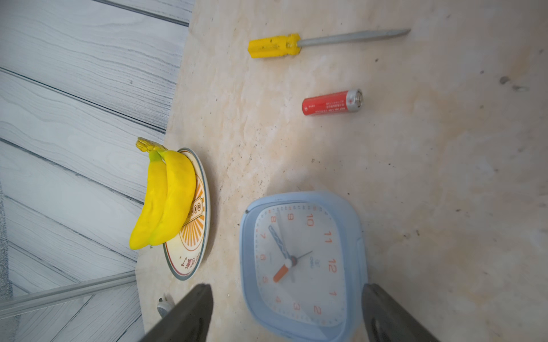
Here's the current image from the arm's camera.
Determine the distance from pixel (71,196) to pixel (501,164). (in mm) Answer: About 694mm
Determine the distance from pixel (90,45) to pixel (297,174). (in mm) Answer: About 472mm
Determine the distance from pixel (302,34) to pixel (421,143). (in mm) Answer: About 136mm
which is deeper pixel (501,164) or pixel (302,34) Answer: Pixel (302,34)
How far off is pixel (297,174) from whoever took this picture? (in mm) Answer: About 170mm
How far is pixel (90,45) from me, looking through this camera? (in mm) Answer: About 356mm
